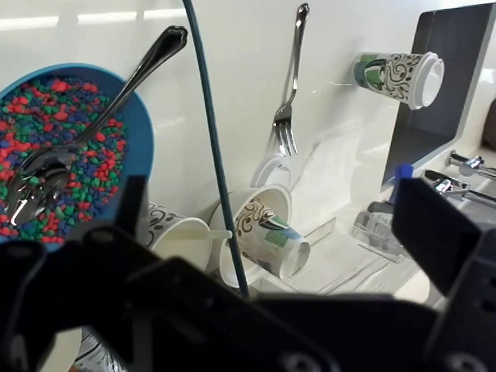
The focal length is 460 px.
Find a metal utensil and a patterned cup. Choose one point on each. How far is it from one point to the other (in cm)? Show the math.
Metal utensil: pixel (40, 179), depth: about 38.8 cm
Patterned cup: pixel (401, 75), depth: about 72.3 cm
Difference across the image: about 48.5 cm
Depth difference = 72.3 - 38.8 = 33.5 cm
Total distance = sqrt(difference across the image^2 + depth difference^2) = sqrt(48.5^2 + 33.5^2) = 58.9 cm
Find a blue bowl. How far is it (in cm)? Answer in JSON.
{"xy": [93, 70], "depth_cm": 36.0}
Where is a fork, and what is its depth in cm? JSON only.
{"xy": [282, 122], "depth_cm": 68.7}
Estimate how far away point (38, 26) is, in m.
0.384
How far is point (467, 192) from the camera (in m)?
1.217
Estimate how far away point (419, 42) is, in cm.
101.2
